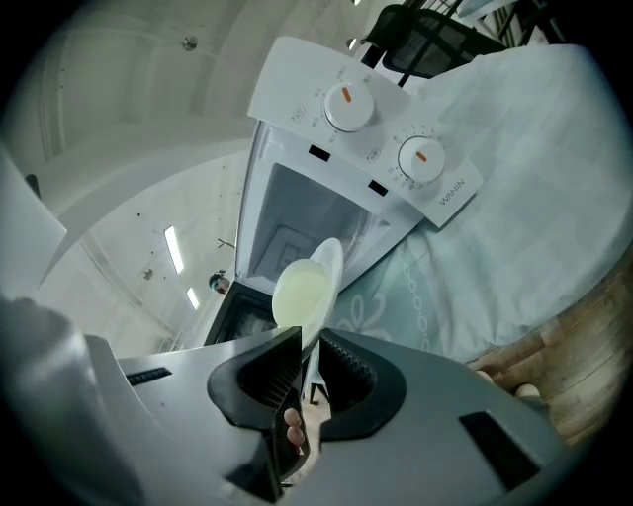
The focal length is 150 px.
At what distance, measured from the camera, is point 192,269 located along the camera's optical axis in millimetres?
3744

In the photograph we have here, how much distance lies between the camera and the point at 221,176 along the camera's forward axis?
354.7 centimetres

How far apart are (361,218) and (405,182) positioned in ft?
0.510

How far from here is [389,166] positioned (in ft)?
0.378

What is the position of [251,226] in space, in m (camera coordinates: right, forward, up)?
(-0.096, 0.218, 0.044)

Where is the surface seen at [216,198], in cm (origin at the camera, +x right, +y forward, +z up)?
(-287.3, 377.7, 168.0)

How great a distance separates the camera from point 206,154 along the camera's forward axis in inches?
50.72

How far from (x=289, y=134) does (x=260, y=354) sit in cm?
18.6

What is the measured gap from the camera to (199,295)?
14.152ft

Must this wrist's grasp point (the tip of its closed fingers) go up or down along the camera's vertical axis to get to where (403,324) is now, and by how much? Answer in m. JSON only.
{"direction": "down", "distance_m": 0.033}

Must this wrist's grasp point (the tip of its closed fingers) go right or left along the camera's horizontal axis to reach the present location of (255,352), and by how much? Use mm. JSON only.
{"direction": "left", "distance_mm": 23}

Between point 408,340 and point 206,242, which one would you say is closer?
point 408,340

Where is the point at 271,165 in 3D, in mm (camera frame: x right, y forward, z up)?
(-49, 153, 103)

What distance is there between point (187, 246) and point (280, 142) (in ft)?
15.080

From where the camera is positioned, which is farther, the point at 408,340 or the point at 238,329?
the point at 238,329

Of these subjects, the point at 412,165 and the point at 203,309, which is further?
the point at 203,309

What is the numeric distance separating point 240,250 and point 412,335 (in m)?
0.293

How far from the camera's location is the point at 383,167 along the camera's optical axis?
117 mm

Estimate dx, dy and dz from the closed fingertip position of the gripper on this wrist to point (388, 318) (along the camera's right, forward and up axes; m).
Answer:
(0.110, 0.080, -0.035)

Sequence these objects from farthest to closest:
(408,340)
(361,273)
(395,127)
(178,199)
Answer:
(178,199) > (361,273) > (408,340) > (395,127)

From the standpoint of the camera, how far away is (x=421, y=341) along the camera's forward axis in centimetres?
12.8

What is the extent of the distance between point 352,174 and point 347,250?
15.3 centimetres

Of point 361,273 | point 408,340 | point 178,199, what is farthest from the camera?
point 178,199

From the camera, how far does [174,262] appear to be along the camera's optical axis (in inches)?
93.77

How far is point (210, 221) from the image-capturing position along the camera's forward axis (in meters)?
3.929

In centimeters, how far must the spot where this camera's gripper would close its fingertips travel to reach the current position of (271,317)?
26.0

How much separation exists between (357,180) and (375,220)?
0.099 meters
